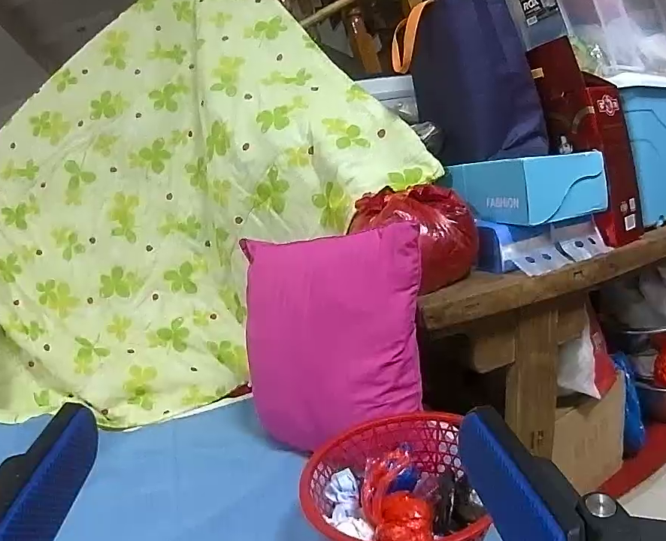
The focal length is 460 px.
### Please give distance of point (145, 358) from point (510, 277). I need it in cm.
94.3 centimetres

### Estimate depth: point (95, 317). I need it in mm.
1195 millimetres

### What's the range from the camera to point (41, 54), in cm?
328.4 centimetres

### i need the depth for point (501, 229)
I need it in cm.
75.0 centimetres

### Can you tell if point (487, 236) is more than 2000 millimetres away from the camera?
no

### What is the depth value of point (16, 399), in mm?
1111 millimetres

